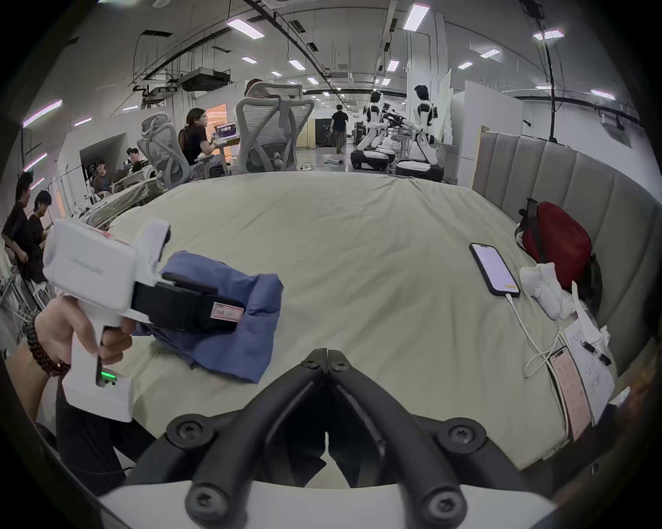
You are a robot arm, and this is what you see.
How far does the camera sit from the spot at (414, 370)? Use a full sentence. The distance from the camera to the spot at (414, 370) is 18.8cm.
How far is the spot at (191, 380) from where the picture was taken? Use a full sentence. The distance from the camera to the spot at (191, 380) is 16.3cm.
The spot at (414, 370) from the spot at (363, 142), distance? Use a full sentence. A straight line from the spot at (414, 370) to the spot at (363, 142) would be 378.2cm long.
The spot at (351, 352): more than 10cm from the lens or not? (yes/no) Yes.
